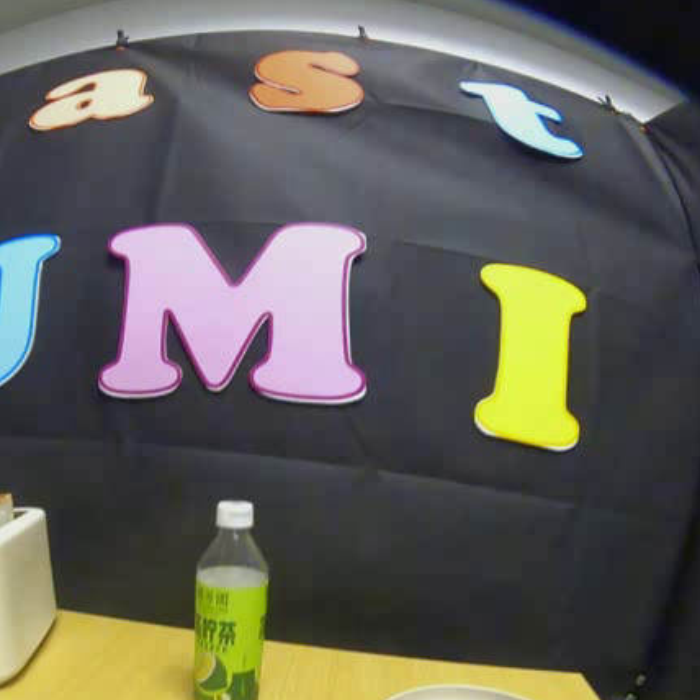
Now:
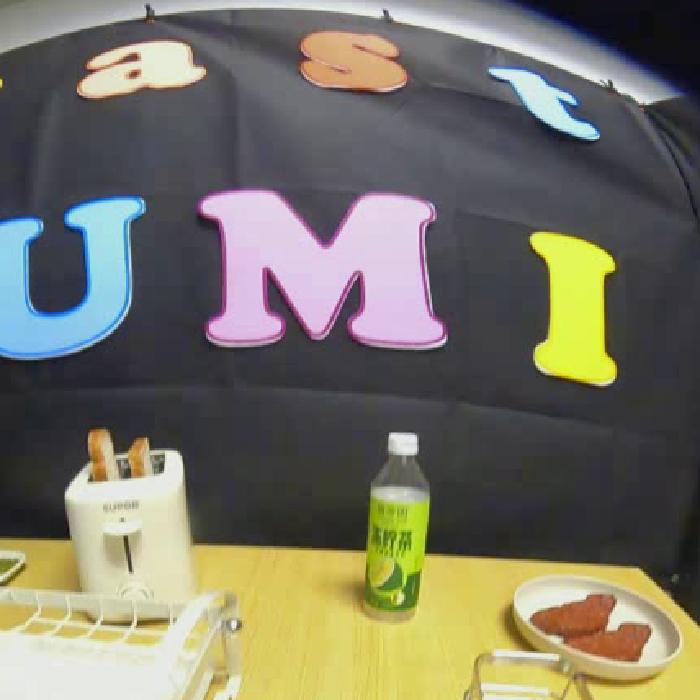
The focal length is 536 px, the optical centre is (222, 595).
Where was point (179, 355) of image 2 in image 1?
[76, 404]
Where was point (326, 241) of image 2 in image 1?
[236, 279]
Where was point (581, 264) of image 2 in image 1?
[542, 301]
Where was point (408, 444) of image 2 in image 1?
[241, 514]
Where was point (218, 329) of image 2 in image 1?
[110, 378]
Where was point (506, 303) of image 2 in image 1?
[444, 349]
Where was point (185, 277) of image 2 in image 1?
[91, 318]
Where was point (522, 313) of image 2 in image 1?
[464, 361]
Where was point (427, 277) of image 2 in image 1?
[348, 318]
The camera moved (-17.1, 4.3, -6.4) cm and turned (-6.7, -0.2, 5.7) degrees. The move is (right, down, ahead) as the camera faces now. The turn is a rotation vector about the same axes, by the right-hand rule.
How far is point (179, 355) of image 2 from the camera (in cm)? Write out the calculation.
Same point in image 1: (76, 404)
Lens distortion: too large to triangulate
Estimated depth ~ 69.3 cm
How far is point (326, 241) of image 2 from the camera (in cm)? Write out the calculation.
Same point in image 1: (236, 279)
Lens distortion: too large to triangulate
Estimated depth ~ 57.7 cm
